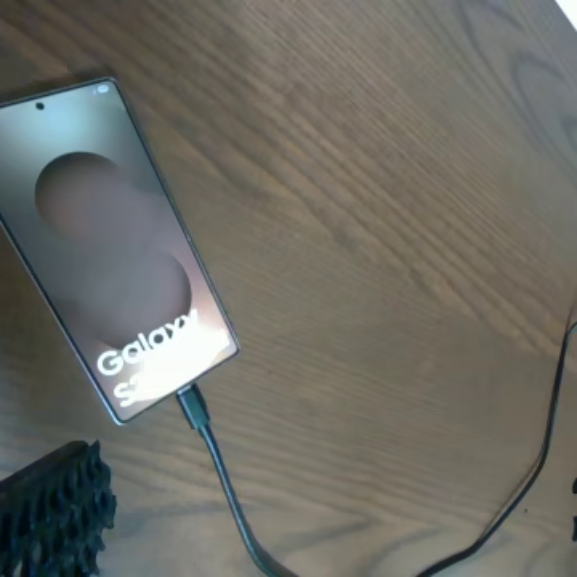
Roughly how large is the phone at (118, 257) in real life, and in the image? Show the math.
Actual span ≈ 15.8 cm
Edges: (26, 98), (190, 380)
Span in pixels = √((190 − 26)² + (380 − 98)²) = 326 px
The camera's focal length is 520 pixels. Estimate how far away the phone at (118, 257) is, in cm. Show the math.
Depth = focal length × actual span / span in pixels = 520 × 15.8 / 326 = 25.2 cm
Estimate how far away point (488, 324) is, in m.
0.480
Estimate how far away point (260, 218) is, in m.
0.325
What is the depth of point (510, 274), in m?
0.500
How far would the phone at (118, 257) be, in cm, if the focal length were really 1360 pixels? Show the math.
Depth = focal length × actual span / span in pixels = 1360 × 15.8 / 326 = 65.9 cm
